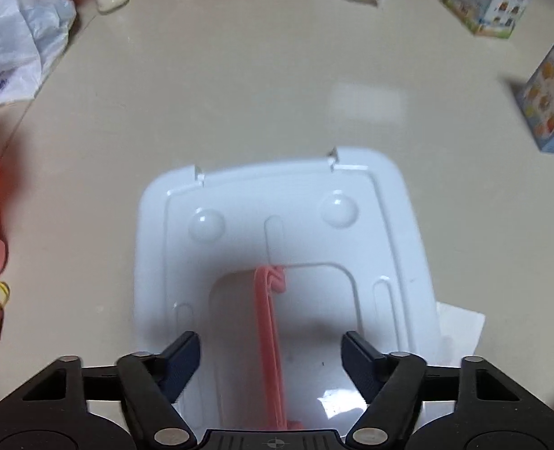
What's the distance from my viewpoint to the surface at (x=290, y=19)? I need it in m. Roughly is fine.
About 0.33m.
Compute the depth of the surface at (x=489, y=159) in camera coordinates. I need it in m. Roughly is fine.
About 0.26m.
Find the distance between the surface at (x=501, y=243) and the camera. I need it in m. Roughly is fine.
About 0.23m.
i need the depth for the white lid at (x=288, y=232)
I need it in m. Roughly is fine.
About 0.22m.
